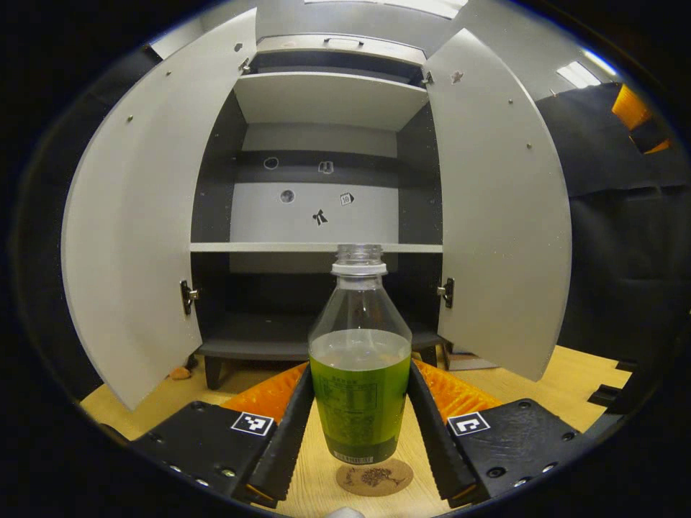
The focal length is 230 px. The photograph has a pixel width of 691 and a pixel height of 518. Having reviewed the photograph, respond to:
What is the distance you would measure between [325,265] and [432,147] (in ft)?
1.38

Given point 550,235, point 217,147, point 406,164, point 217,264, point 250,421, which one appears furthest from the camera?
point 406,164

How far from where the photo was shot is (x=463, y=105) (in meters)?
0.29

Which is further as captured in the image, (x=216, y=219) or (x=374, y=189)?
(x=374, y=189)

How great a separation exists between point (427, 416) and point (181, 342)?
0.34 meters

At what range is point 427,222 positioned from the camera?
1.596 ft

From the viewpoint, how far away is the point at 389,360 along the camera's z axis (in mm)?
107

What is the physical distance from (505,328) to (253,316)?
1.718ft

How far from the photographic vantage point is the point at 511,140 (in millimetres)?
216

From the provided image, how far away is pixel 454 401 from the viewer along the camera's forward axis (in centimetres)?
8.2

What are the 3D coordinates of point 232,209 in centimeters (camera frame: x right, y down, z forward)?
(-31.3, -15.3, 57.7)

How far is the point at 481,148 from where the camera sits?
280 millimetres

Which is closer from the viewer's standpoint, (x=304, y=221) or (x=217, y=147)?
(x=217, y=147)

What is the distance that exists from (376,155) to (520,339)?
0.64 meters

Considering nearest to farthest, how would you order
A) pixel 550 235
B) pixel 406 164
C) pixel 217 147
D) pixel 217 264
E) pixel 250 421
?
pixel 250 421 → pixel 550 235 → pixel 217 147 → pixel 217 264 → pixel 406 164

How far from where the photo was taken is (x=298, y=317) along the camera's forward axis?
54.3 cm

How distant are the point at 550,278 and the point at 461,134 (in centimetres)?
31.6

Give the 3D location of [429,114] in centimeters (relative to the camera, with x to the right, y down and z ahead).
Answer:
(18.9, -39.9, 42.8)

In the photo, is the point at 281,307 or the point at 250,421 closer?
the point at 250,421

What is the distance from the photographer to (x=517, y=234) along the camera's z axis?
23.7 centimetres

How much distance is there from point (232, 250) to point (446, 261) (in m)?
0.37

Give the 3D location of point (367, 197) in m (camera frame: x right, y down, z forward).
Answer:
(0.059, -0.197, 0.637)

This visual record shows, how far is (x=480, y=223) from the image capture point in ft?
1.01
